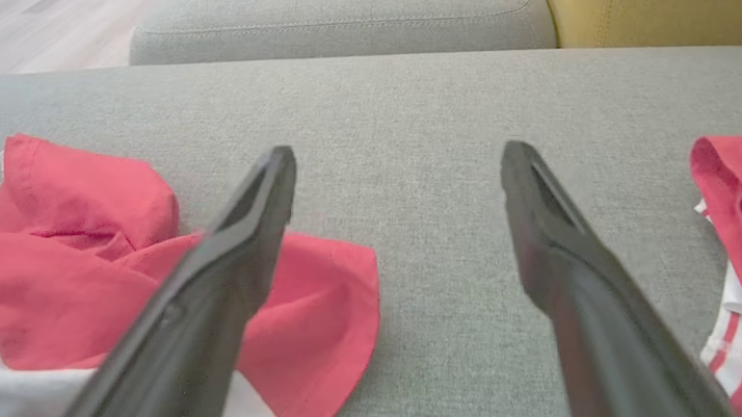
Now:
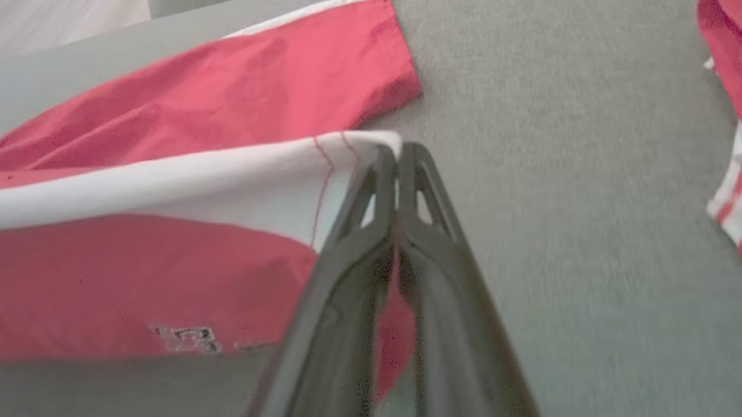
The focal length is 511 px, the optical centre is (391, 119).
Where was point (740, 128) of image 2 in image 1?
[731, 276]
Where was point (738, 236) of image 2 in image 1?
[730, 388]
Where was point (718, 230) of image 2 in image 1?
[708, 378]
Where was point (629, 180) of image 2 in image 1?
hidden
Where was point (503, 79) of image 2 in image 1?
[498, 189]
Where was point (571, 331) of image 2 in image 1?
out of view
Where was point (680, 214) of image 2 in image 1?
hidden
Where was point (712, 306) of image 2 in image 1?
out of view
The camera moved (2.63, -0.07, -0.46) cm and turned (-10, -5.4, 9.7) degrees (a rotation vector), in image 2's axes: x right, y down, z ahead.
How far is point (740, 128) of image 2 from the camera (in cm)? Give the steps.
Same point in image 1: (731, 276)
Lens distortion: small
Corrected for the turn = (731, 276) rotated by (10, 5.4, -9.7) degrees = (809, 125)
Disparity in x = 809 − 740 = 69 px
Pixels from centre = 809 − 391 = 418 px
Depth = (focal length × move right − pixels from centre × move ahead) ÷ disparity = (511 × 2.63 − 418 × (-0.46)) ÷ 69 = (1343.93 − (-192.28)) ÷ 69 = 1536.21 ÷ 69 = 22.3 cm
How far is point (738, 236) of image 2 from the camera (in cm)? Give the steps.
Same point in image 1: (730, 388)
Lens distortion: too large to triangulate
Estimated depth ≈ 19.2 cm
